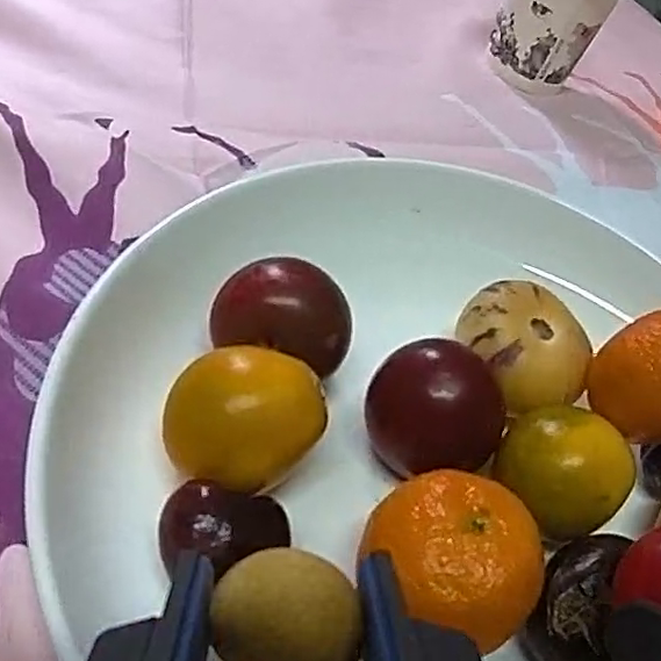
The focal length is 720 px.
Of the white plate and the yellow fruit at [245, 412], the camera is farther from the white plate.
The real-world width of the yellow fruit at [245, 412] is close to 3.8 centimeters.
